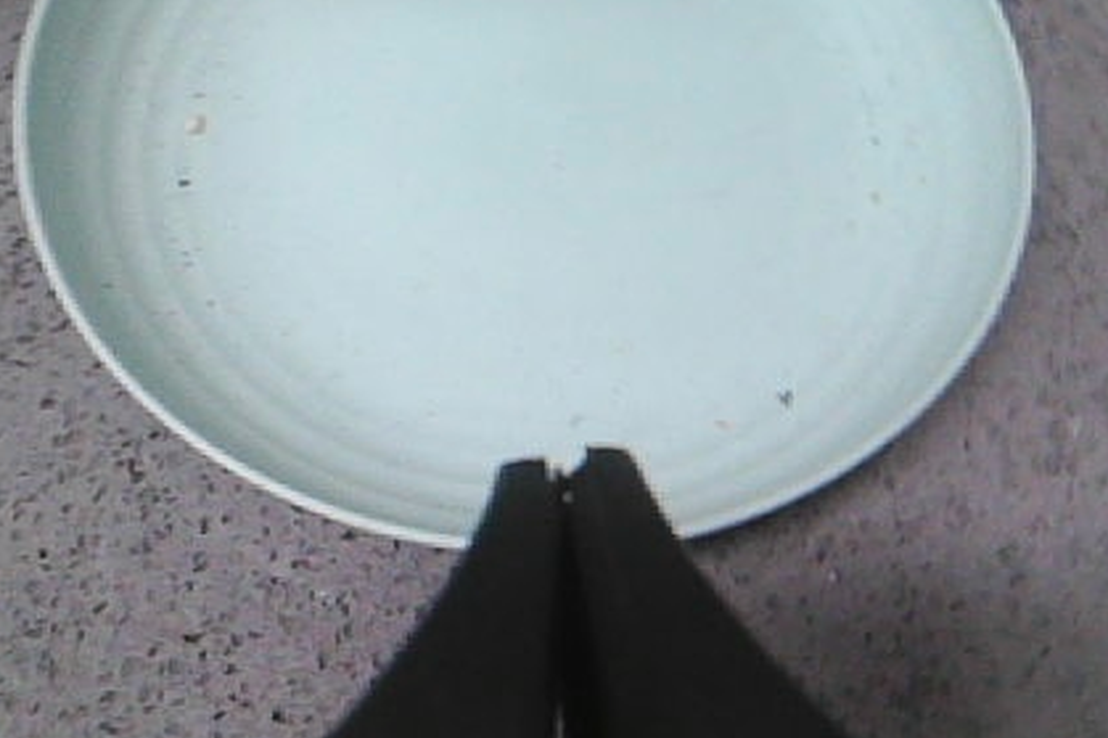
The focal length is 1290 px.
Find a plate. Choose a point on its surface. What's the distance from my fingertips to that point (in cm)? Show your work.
Where the fingertips would meet: pixel (583, 553), depth ≈ 11.7 cm
Plate: pixel (516, 125), depth ≈ 28.2 cm
Ahead = object depth − fingertip depth = 28.2 − 11.7 = 16.5 cm
Right of the fingertips ≈ -1.4 cm
Down from the fingertips ≈ -4.9 cm
Total distance = √(ahead² + right² + down²) = √(16.5² + (-1.4)² + (-4.9)²) = 17.3 cm
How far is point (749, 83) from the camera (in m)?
0.29
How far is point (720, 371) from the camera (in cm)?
25.6
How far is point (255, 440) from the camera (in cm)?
22.8
